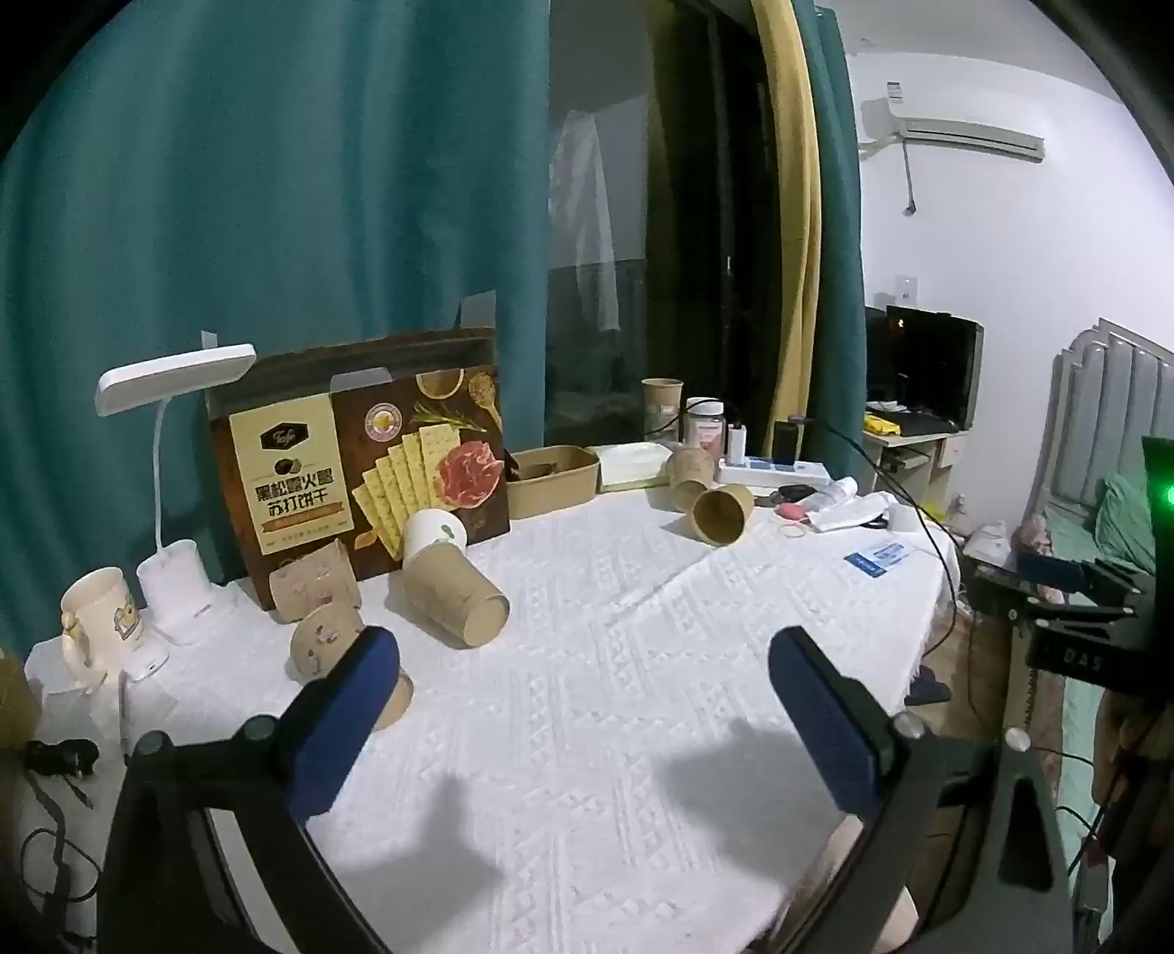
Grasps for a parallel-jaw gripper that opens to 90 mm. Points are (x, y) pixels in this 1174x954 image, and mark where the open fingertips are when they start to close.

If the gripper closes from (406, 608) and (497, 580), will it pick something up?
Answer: Yes

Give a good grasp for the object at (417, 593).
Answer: [[406, 608], [495, 578]]

